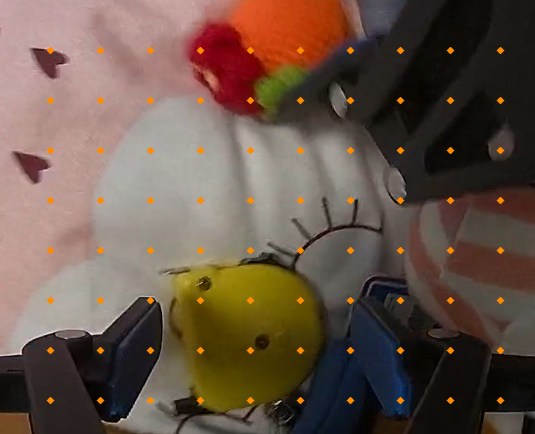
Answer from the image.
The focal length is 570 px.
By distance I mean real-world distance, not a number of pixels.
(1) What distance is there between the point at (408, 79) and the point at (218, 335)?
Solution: It's about 3.2 inches.
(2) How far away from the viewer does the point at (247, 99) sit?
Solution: 5.8 inches, roughly.
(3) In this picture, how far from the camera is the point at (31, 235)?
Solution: It's 6.7 inches away.
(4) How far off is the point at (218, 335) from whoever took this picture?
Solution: 5.5 inches.
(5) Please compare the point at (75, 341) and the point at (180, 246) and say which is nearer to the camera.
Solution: The point at (75, 341) is closer to the camera.
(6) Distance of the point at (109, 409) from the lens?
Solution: Approximately 3.9 inches.
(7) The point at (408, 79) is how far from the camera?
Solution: Somewhere near 3.5 inches.
